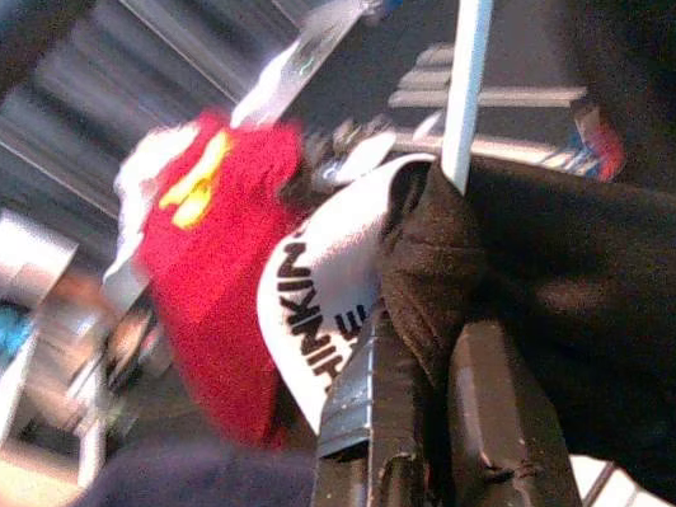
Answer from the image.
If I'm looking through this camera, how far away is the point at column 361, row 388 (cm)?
7.1 centimetres
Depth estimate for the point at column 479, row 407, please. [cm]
6.5 centimetres
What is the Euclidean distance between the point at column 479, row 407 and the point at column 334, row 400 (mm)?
21 millimetres
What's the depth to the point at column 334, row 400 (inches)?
2.9 inches
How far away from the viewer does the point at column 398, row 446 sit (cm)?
6.3 centimetres
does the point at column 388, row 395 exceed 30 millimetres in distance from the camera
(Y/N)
Y
